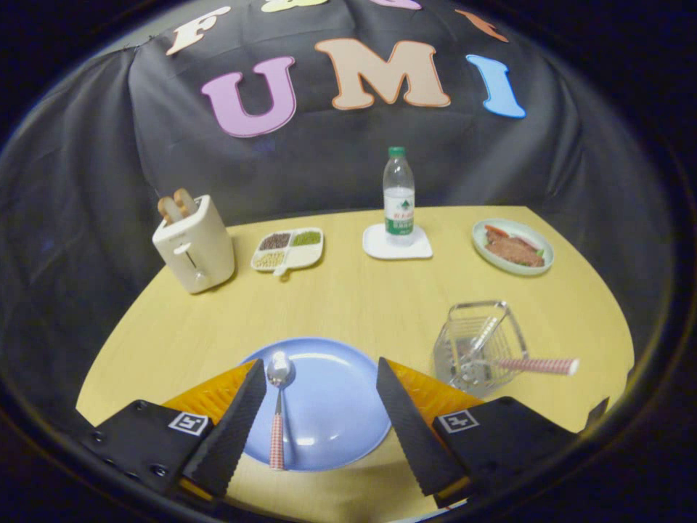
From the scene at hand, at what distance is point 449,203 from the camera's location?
0.679 m

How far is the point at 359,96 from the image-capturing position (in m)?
0.481

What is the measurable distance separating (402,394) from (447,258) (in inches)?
16.12

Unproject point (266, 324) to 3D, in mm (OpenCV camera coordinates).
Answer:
(-133, 118, 362)

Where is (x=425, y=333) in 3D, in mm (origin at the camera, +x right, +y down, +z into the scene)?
(115, 118, 322)

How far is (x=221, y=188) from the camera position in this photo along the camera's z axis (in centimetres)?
65.6

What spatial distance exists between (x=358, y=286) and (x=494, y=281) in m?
0.258

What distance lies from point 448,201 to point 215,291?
0.698 m

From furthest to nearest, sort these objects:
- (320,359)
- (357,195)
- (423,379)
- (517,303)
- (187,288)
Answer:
(357,195)
(187,288)
(517,303)
(320,359)
(423,379)

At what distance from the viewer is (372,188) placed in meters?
0.666

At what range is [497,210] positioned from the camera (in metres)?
0.625

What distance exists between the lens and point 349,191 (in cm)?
67.4

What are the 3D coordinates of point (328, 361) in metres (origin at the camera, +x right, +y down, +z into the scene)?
(-0.024, 0.151, 0.289)

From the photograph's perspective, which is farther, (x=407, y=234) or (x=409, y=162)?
(x=409, y=162)

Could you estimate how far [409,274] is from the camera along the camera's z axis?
43.3 cm

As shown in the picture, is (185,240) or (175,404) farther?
(185,240)

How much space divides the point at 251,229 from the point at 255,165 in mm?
224

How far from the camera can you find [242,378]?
0.105m

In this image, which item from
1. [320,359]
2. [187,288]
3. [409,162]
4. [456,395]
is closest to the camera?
[456,395]

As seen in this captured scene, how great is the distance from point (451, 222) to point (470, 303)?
16.16 inches

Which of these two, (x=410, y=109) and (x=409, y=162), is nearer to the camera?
(x=410, y=109)

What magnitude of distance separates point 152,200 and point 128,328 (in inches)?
23.84

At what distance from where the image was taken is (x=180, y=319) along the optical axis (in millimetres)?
373
